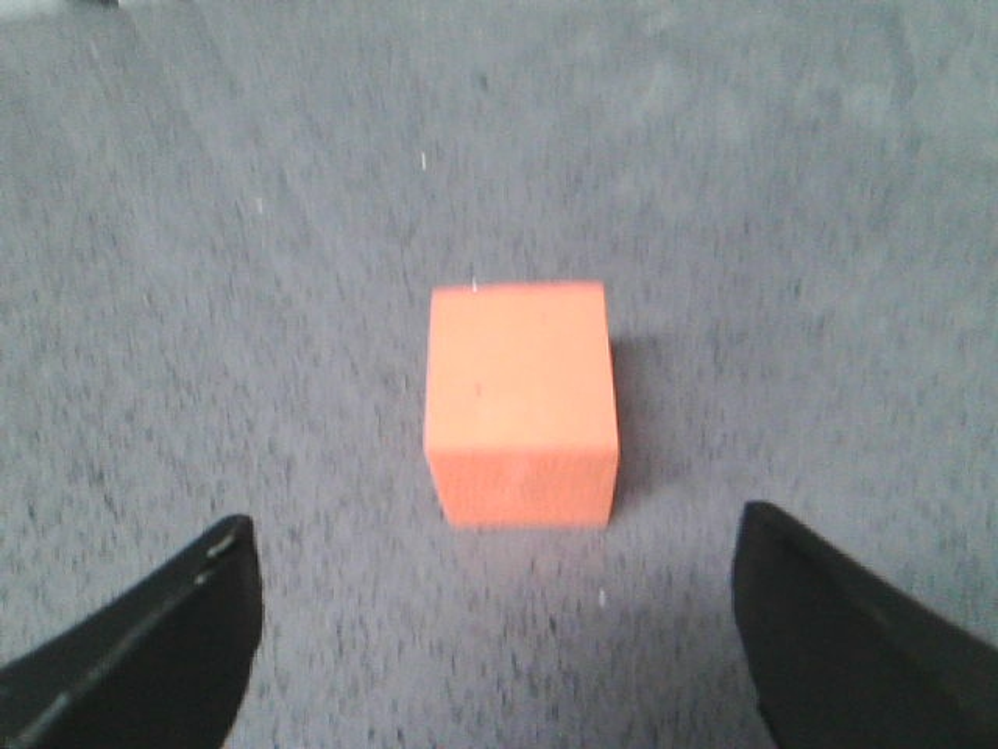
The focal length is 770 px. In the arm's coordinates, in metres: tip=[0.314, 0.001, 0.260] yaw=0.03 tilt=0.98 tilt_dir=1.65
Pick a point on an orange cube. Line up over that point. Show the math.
Orange cube: pixel (521, 443)
Spot straight below the gripper: (552, 742)
Offset right in the picture ≈ -0.003 m
Offset up in the picture ≈ 0.072 m
Picture right, in the arm's axes = (cos(yaw), sin(yaw)) = (cos(0.03), sin(0.03)) = (1.000, 0.030)
Picture up, in the arm's axes = (-sin(yaw), cos(yaw)) = (-0.030, 1.000)
Move = offset right × picture right + offset up × picture up = -0.003 × (1.000, 0.030) + 0.072 × (-0.030, 1.000) = (-0.005, 0.072) m
Goal = tip + move = (0.314, 0.001) + (-0.005, 0.072) = (0.309, 0.073) m
Distance to move = √((-0.005)² + 0.072²) = 0.072 m
Lined up to begin with (within 0.02 m)? 0.072 ≥ 0.02, so no
